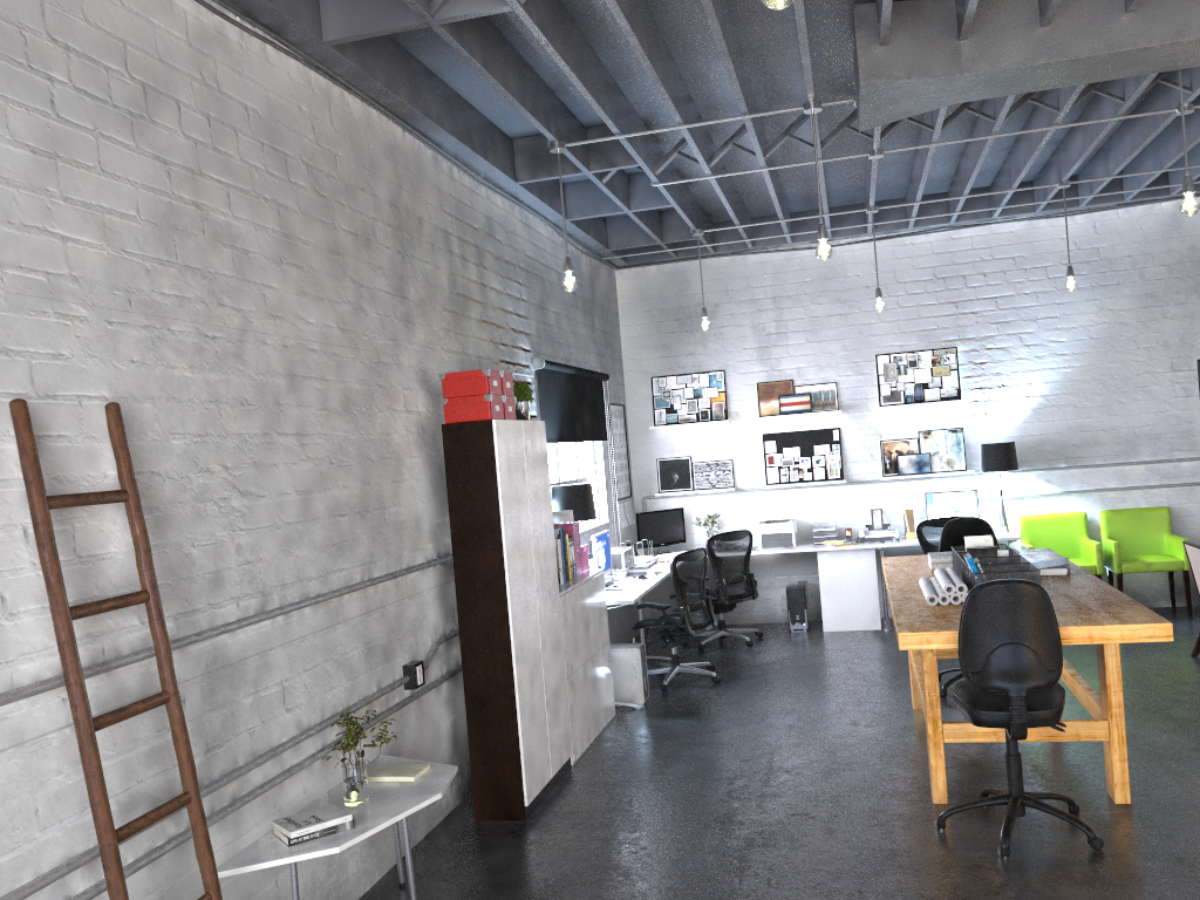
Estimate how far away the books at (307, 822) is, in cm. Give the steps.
Endpoints: (274, 834), (352, 813)
Real span ≈ 29.6 cm
Apparent span = √((352 − 274)² + (834 − 813)²) = 81 px
Focal length ≈ 1040 px
Distance = focal length × real span / apparent span = 1040 × 29.6 / 81 = 380.0 cm
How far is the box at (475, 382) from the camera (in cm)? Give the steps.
Endpoints: (442, 385), (500, 381)
Real span ≈ 30.4 cm
Apparent span = √((500 − 442)² + (385 − 381)²) = 58 px
Distance = focal length × real span / apparent span = 1040 × 30.4 / 58 = 545.1 cm
